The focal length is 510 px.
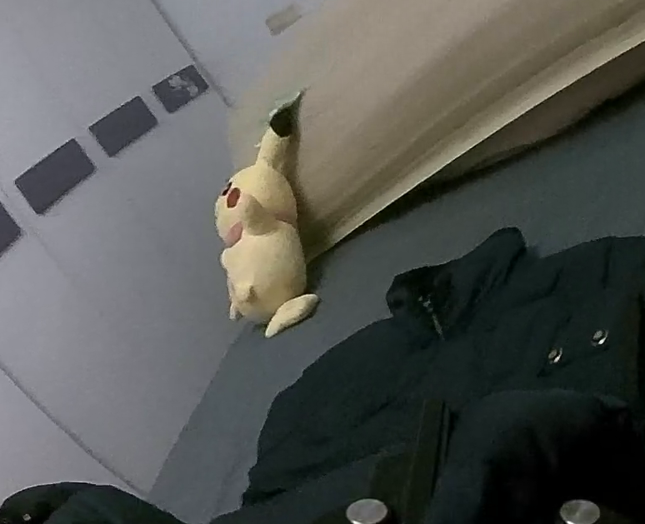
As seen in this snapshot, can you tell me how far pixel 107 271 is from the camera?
168.4 cm

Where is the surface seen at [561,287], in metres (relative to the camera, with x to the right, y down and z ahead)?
(0.223, 0.024, 0.448)

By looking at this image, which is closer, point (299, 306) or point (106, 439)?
point (299, 306)

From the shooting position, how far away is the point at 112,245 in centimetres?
173.7

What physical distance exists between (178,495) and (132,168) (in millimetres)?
1478

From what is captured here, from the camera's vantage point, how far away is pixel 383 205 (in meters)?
0.989

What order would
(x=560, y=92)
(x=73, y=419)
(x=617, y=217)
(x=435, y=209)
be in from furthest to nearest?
1. (x=73, y=419)
2. (x=435, y=209)
3. (x=560, y=92)
4. (x=617, y=217)

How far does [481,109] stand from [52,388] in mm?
1391

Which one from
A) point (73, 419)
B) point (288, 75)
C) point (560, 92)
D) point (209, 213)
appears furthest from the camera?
point (209, 213)

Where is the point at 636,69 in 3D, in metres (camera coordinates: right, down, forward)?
(0.498, -0.331, 0.695)

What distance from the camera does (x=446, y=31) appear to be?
2.520ft

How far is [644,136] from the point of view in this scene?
60.2cm

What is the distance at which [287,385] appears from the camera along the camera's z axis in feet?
2.425

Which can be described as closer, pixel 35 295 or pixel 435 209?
pixel 435 209

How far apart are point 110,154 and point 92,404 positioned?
0.919 metres

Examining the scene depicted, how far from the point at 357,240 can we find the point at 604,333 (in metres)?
0.706

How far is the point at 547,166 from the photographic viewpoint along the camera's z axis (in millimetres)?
727

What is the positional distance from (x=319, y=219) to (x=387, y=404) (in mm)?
606

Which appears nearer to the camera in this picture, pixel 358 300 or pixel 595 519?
pixel 595 519

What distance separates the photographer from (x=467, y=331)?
0.508m

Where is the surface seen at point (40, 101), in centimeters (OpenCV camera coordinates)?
(-110.5, -58.7, 167.6)

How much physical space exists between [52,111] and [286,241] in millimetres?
1336

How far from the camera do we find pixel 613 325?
352 millimetres
